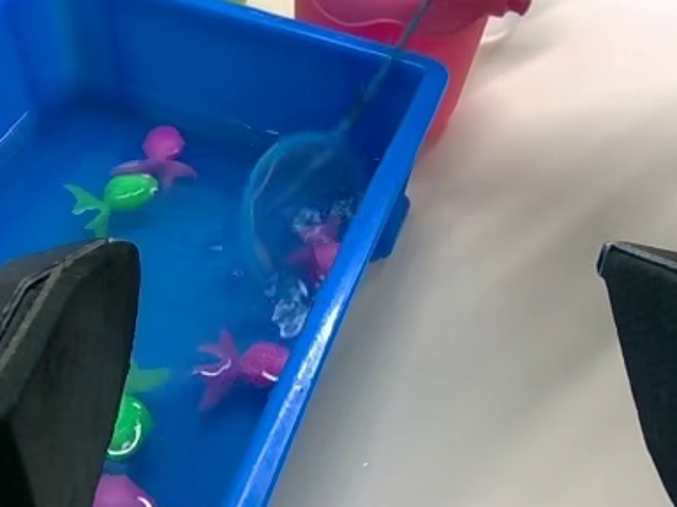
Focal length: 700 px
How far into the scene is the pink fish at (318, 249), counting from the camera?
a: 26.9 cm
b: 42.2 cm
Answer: a: 26.9 cm
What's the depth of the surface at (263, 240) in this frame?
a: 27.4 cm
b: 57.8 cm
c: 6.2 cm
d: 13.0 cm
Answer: a: 27.4 cm
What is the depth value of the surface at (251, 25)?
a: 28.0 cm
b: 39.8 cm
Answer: a: 28.0 cm
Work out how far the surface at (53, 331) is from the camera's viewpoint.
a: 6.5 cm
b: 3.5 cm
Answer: a: 6.5 cm
